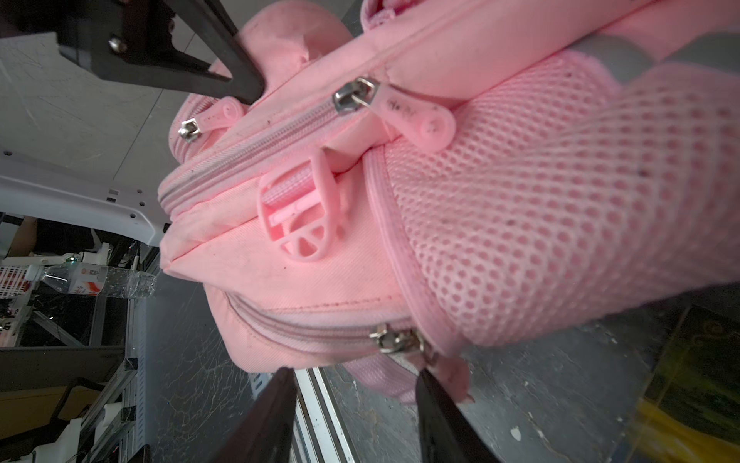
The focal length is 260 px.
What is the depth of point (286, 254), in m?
0.10
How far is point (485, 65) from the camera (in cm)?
8.2
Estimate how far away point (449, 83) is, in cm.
8.6
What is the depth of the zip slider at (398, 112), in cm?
9.2
